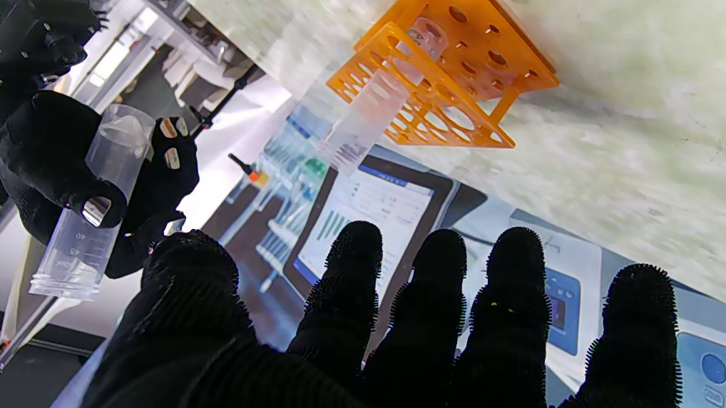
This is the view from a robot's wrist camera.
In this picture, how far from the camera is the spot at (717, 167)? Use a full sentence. In this image, the depth of the spot at (717, 167) is roughly 20.3 cm.
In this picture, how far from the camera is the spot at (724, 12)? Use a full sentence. In this image, the depth of the spot at (724, 12) is roughly 13.6 cm.
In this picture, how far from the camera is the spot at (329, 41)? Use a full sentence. In this image, the depth of the spot at (329, 41) is roughly 45.6 cm.
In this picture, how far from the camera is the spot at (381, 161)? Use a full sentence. In this image, the depth of the spot at (381, 161) is roughly 90.2 cm.
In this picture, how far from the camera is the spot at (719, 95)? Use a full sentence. In this image, the depth of the spot at (719, 95) is roughly 16.5 cm.
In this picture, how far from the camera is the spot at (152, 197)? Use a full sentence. In this image, the depth of the spot at (152, 197) is roughly 27.3 cm.
